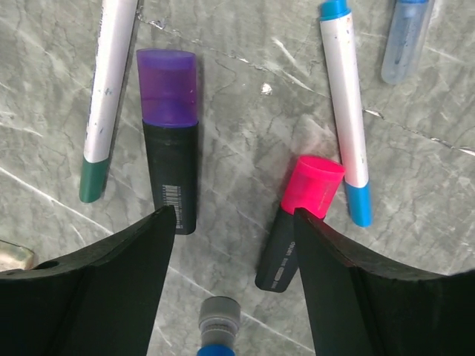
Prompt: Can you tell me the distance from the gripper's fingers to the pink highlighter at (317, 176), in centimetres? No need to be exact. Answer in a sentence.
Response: The gap from the gripper tips to the pink highlighter at (317, 176) is around 5 centimetres.

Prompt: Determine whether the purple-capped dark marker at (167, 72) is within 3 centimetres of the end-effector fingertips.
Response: no

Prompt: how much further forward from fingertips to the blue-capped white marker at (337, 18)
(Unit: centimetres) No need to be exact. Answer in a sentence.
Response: Along where the gripper points, the separation between its tips and the blue-capped white marker at (337, 18) is 4 centimetres.

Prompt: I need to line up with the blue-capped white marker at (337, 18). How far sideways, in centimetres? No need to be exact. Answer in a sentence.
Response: The left-right offset of the blue-capped white marker at (337, 18) with respect to the end effector is 4 centimetres right.

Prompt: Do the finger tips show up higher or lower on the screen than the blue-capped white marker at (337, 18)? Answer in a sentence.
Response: In the camera image, the finger tips appear lower than the blue-capped white marker at (337, 18).

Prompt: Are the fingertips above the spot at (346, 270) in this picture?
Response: Yes.

